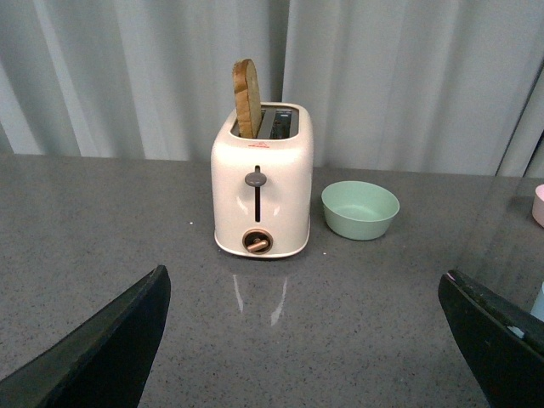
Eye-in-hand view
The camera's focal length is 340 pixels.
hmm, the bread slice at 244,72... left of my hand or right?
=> My answer: left.
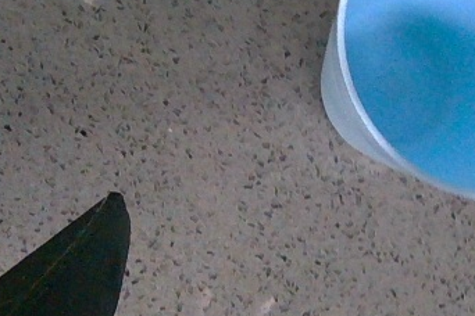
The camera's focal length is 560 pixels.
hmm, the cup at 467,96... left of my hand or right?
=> My answer: right.
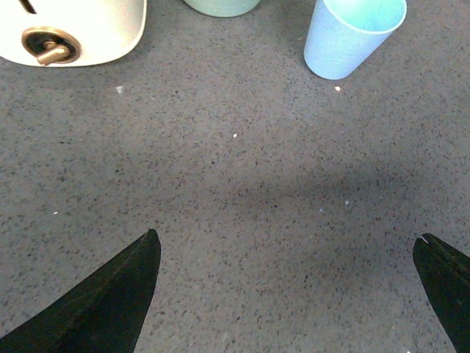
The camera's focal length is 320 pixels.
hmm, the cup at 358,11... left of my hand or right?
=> My answer: right.
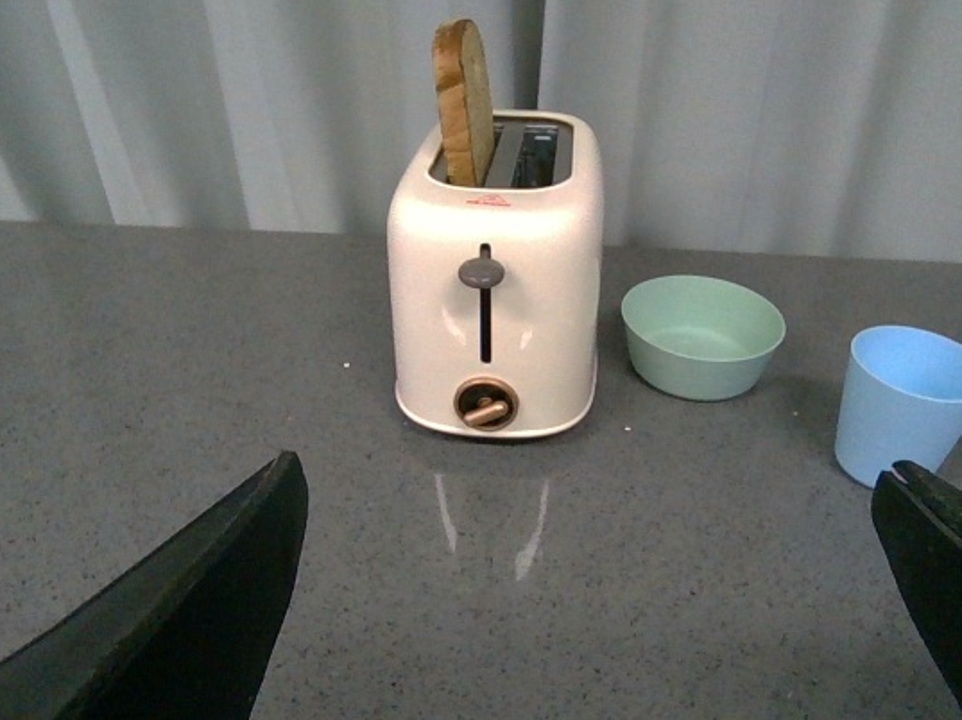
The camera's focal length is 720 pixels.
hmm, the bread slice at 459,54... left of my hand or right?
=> My answer: left.
